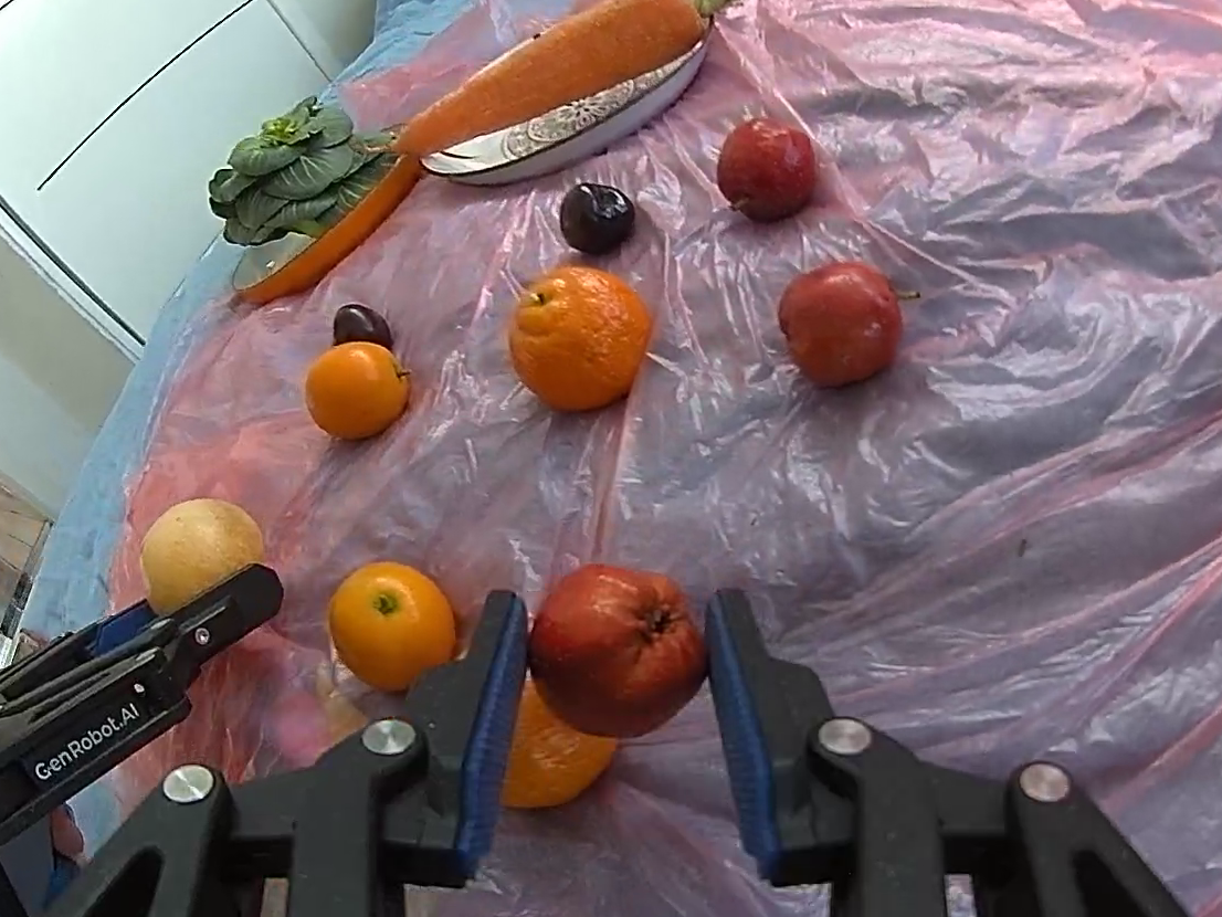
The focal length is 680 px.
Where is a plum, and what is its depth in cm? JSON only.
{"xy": [597, 215], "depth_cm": 24.5}
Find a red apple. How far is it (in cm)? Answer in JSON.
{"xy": [618, 646], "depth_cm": 10.3}
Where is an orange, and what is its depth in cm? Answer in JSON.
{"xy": [549, 751], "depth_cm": 13.2}
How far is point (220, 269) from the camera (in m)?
0.512
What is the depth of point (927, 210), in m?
0.177
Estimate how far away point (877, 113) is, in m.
0.213
